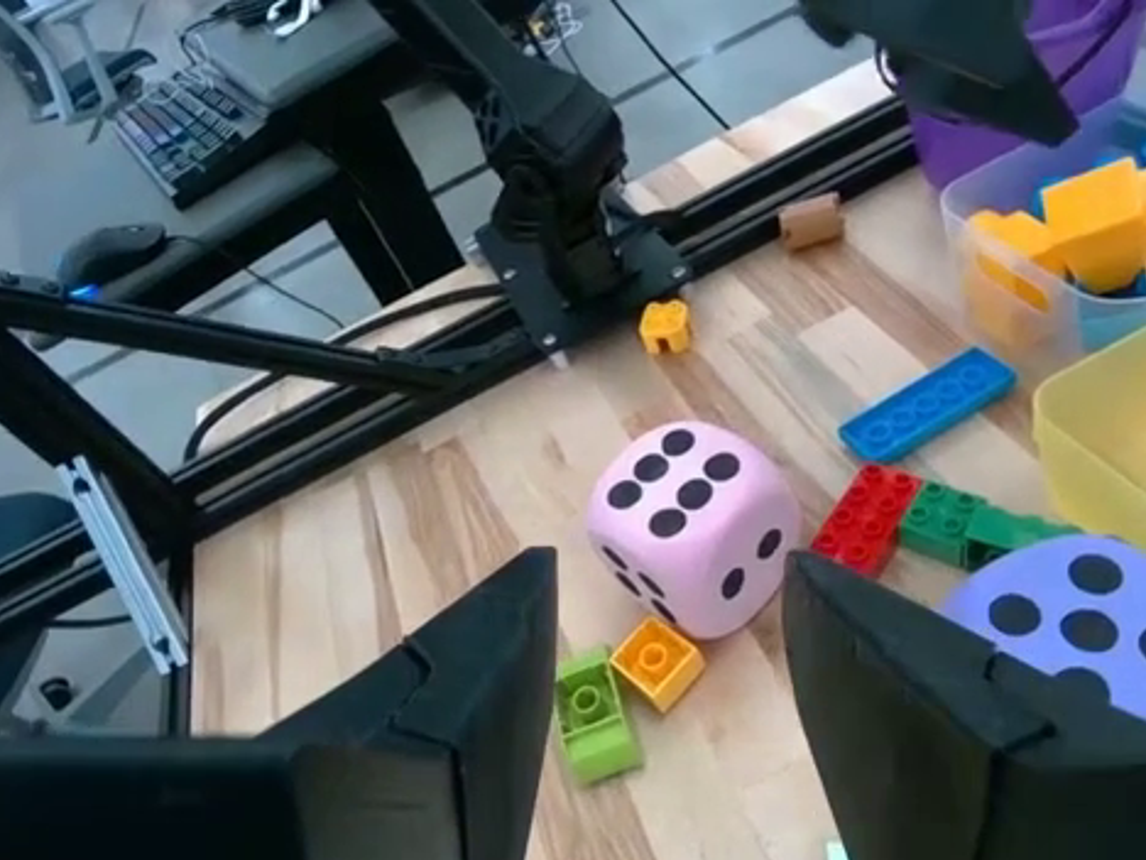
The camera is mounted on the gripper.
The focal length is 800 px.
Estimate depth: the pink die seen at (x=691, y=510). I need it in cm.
36.4 cm.
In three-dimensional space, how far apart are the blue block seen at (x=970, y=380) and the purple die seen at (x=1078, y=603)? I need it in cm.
Approximately 19.2 cm.
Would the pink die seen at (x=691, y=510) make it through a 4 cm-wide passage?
nope
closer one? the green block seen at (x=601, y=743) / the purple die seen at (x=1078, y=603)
It looks like the purple die is nearer.
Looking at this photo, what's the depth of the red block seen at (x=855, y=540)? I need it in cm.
It's 39.7 cm away.
